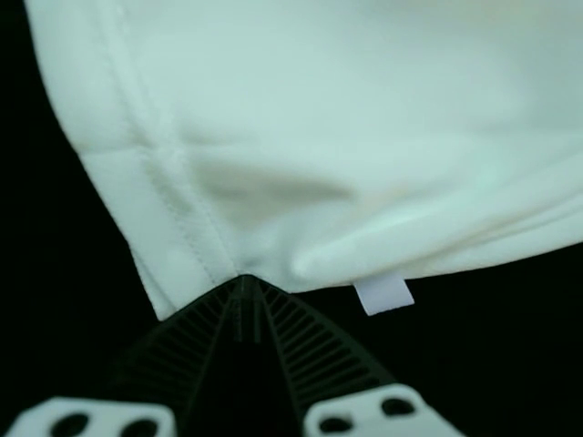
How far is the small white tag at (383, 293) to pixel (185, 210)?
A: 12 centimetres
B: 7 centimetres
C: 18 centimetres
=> B
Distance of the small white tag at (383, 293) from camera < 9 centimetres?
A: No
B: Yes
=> A
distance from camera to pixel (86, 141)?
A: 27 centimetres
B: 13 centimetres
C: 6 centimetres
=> B
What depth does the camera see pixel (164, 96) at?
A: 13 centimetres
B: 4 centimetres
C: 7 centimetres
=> A
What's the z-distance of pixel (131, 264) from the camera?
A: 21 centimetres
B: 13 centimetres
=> B
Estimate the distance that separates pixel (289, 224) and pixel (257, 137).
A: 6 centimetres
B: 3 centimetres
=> B
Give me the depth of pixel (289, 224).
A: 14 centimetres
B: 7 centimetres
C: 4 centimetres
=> A
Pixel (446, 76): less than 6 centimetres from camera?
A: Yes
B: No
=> B
